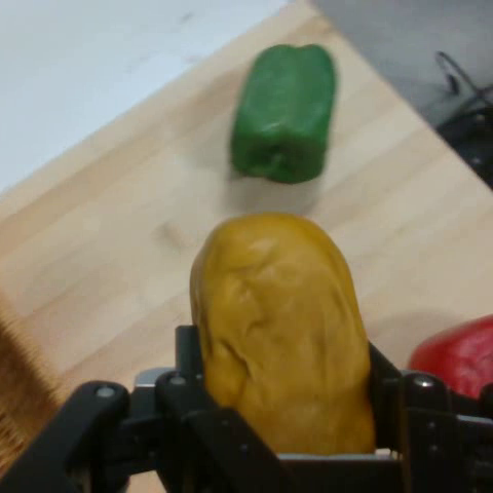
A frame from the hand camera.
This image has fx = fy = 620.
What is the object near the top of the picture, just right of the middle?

It is a green pepper, which looks like a plastic toy one.

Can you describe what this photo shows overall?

A black gripper is at the bottom of the view, with a wrinkled mustard-yellow object between its jaws. Beyond it is a pale wooden board with a green pepper on it, and part of a glossy red object shows at the right edge. Something brown and woven is partly visible at the lower left.

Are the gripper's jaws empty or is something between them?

Something is between the jaws, so they are not empty.

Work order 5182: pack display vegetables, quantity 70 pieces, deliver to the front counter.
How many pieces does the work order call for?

The work order calls for 70 pieces.

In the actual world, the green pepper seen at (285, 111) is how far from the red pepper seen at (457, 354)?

As the crow flies, the green pepper seen at (285, 111) to the red pepper seen at (457, 354) is 169 millimetres.

